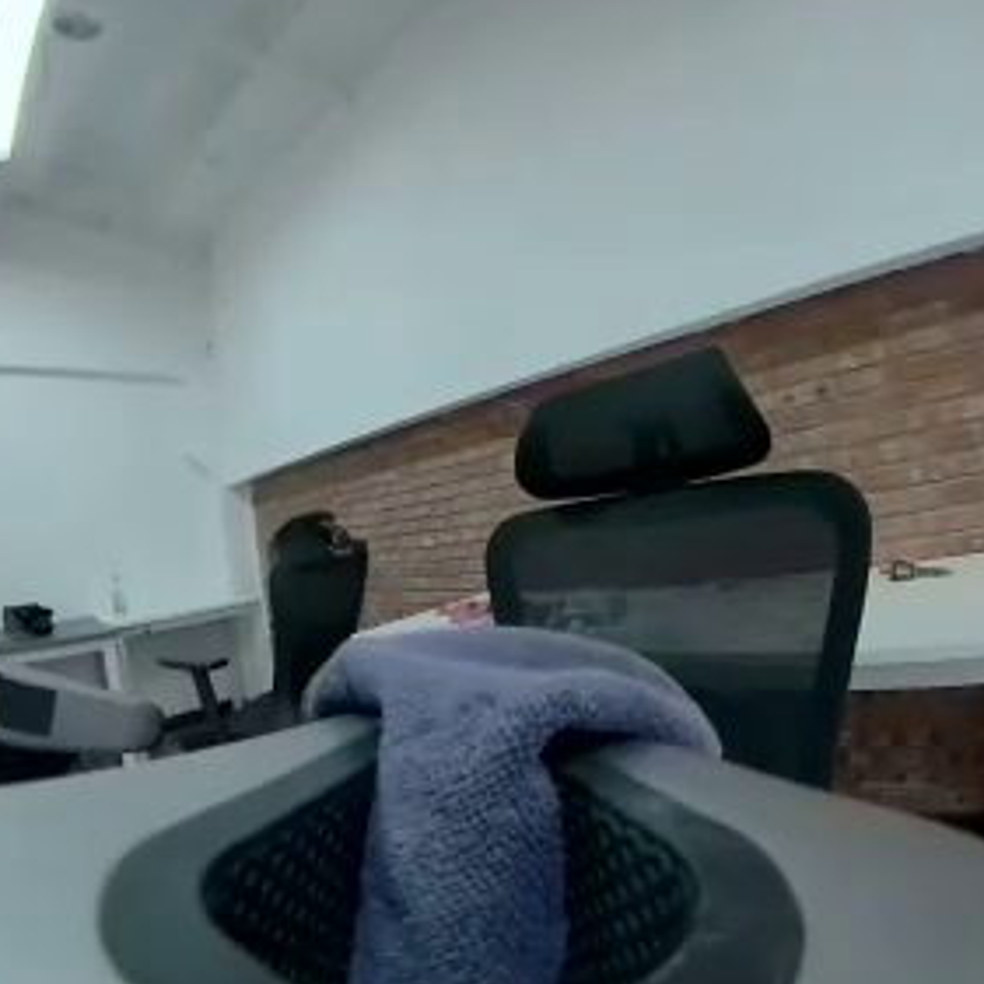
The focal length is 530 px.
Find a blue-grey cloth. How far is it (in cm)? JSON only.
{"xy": [463, 898], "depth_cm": 8.2}
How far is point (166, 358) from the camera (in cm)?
290.5
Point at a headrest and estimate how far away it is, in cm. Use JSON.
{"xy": [663, 425], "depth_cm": 62.9}
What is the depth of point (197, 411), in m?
3.014
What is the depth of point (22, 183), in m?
2.260
